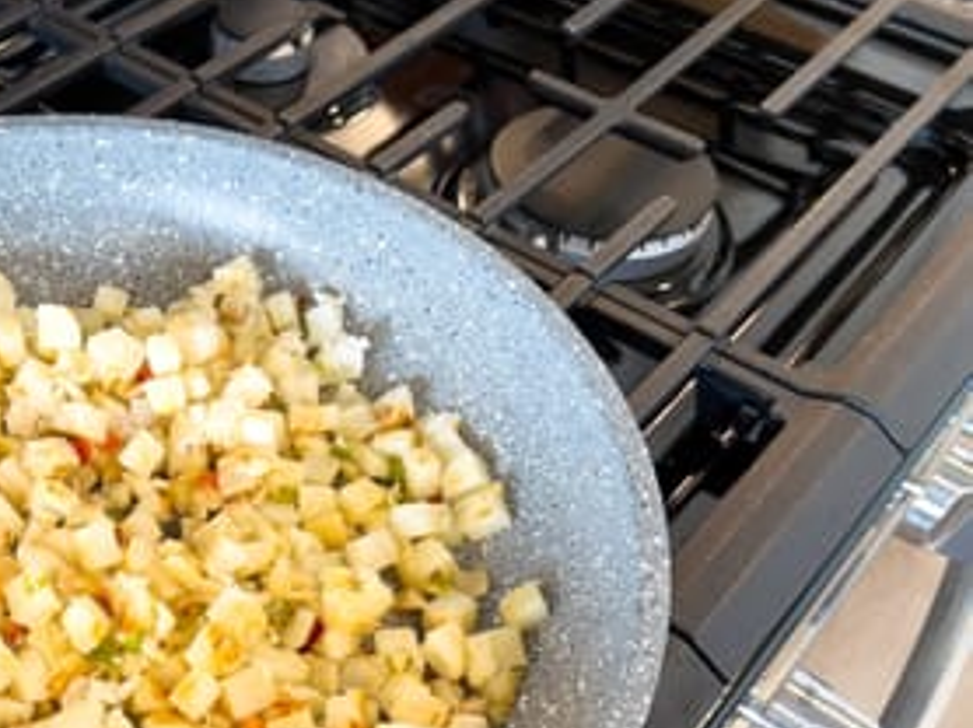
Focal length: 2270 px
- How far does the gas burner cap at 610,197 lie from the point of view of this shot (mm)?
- The camera is 718 millimeters from the gas burner cap at 610,197.
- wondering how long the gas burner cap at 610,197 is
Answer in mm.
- It's 81 millimeters long.
